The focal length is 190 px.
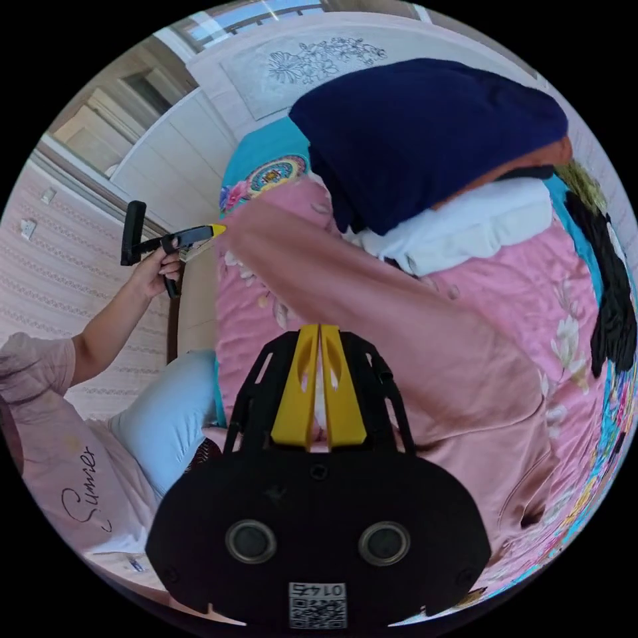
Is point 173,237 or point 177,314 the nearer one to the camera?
point 173,237

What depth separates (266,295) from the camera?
0.278 m

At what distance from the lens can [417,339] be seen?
205mm

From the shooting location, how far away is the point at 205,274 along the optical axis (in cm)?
120.8

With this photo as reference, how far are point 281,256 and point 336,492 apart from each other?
0.295 metres

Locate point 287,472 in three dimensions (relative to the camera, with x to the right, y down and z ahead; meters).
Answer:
(-0.009, 0.042, 0.044)

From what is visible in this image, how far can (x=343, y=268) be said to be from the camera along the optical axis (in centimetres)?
24.5

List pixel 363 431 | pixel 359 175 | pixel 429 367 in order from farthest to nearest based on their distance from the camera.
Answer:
pixel 429 367, pixel 359 175, pixel 363 431

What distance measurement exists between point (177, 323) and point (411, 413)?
1.599 m

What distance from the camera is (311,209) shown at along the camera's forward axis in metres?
0.283

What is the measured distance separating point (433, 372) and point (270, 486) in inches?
8.40

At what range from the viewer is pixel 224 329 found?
1.001 ft

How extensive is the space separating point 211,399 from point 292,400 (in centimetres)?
34.6

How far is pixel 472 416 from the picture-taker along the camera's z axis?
171 millimetres

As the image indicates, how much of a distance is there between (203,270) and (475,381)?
1579mm

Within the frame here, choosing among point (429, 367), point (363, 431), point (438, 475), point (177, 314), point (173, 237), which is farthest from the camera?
point (177, 314)

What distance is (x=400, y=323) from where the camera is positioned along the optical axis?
214 mm

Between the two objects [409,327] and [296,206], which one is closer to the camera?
[409,327]

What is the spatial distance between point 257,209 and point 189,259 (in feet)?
4.685

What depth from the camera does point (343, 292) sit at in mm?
240

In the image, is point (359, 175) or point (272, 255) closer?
point (359, 175)

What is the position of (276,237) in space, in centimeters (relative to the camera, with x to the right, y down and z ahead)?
(-7.4, -15.2, 29.2)

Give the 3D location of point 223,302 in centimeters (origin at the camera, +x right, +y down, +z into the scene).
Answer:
(-17.9, -4.6, 31.7)
